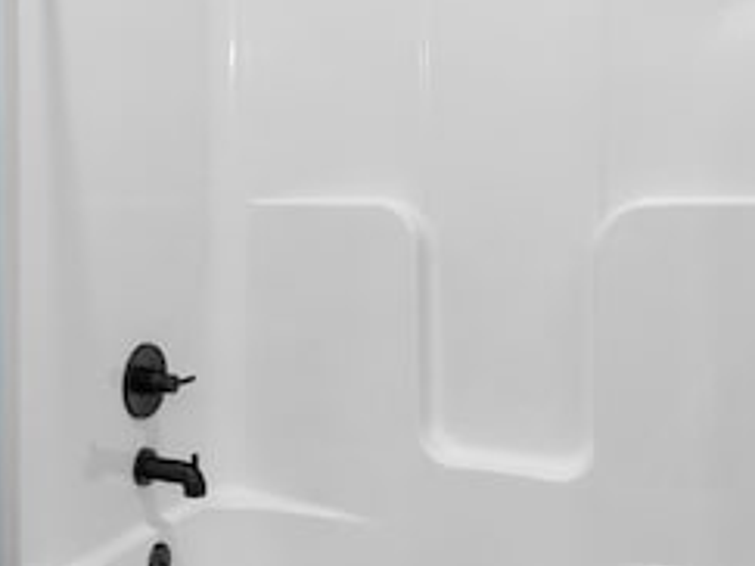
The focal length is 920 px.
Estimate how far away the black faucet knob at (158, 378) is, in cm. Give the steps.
Opposite edges: (135, 419), (188, 374)
Physical span ≈ 15.3 cm
Span in pixels = √((188 - 135)² + (419 - 374)²) = 70 px
Depth = focal length · physical span / span in pixels = 920 · 15.3 / 70 = 201.1 cm
